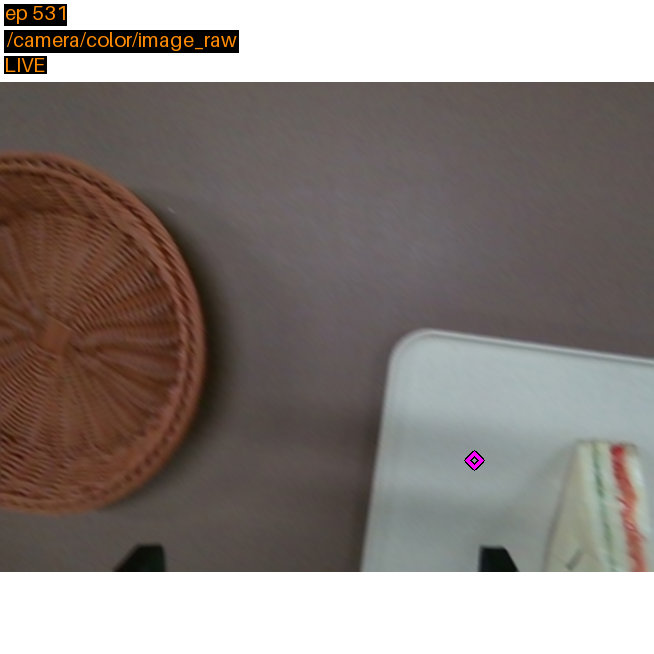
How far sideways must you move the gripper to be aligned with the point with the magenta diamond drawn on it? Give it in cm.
10.9 cm to the right
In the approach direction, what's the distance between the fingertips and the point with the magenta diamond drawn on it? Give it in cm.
29.7 cm
